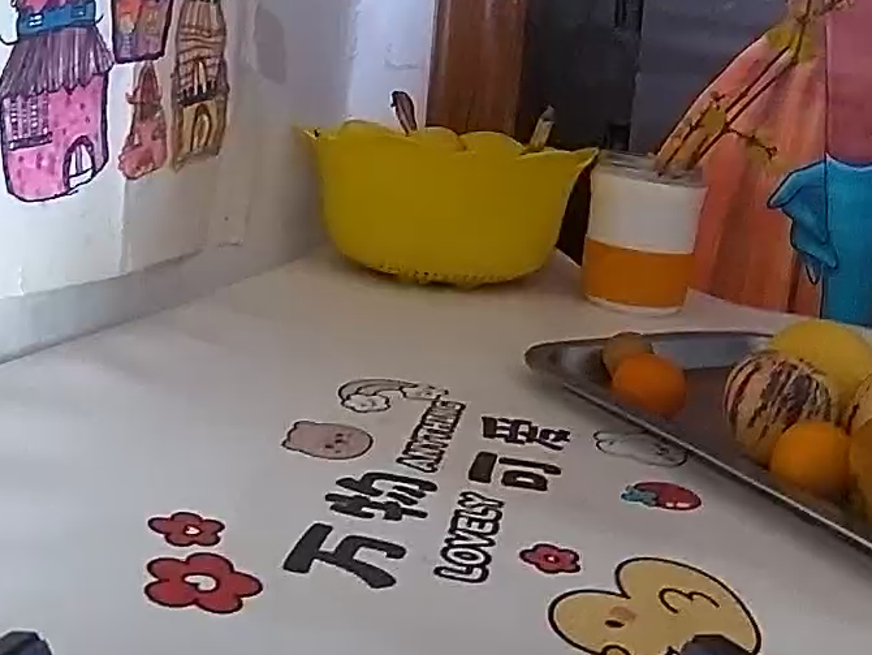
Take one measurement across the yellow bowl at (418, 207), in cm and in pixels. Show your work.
Actual span: about 16.4 cm
Opposite edges: (322, 194), (562, 218)
Span in the image = sqrt((562 - 322)^2 + (218 - 194)^2) = 241 px
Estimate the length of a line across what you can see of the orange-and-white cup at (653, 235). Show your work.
Actual span: about 7.6 cm
Opposite edges: (587, 228), (695, 240)
Span in the image = sqrt((695 - 587)^2 + (240 - 228)^2) = 109 px
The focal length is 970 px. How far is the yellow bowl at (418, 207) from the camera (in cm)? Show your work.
Distance = focal length * actual span / span in the image = 970 * 16.4 / 241 = 66.0 cm
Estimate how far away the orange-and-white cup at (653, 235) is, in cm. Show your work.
Distance = focal length * actual span / span in the image = 970 * 7.6 / 109 = 67.6 cm
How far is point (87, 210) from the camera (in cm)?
40.7
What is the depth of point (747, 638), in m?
0.24
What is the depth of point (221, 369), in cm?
42.3
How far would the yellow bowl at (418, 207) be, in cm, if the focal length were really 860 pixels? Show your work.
Distance = focal length * actual span / span in the image = 860 * 16.4 / 241 = 58.5 cm
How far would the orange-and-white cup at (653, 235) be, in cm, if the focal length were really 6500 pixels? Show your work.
Distance = focal length * actual span / span in the image = 6500 * 7.6 / 109 = 453.2 cm
